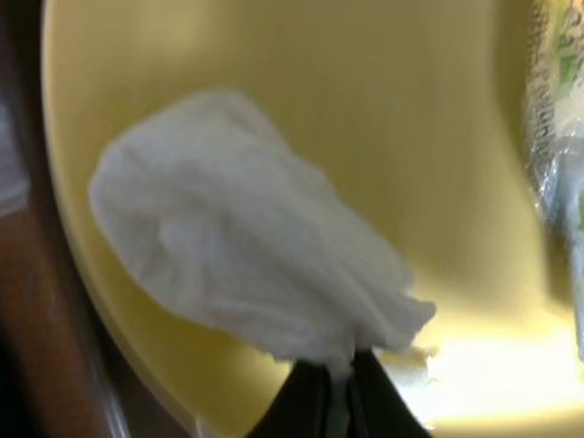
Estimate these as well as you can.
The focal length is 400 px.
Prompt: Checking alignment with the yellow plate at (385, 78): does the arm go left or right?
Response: right

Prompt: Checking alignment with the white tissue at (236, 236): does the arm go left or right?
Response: left

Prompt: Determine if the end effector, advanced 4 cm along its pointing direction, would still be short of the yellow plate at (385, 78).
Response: nope

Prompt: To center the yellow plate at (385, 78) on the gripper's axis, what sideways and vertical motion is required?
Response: 1.3 cm right and 6.2 cm up

